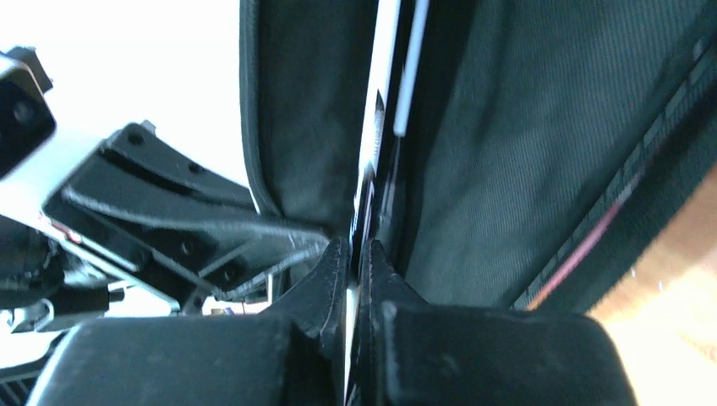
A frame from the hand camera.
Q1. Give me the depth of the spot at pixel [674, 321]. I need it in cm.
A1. about 14 centimetres

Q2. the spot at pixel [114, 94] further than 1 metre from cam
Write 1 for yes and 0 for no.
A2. 0

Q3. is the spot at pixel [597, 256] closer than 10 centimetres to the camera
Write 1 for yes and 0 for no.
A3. 0

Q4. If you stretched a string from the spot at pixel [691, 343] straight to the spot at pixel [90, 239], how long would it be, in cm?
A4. about 26 centimetres

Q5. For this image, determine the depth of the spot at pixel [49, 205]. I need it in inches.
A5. about 6 inches

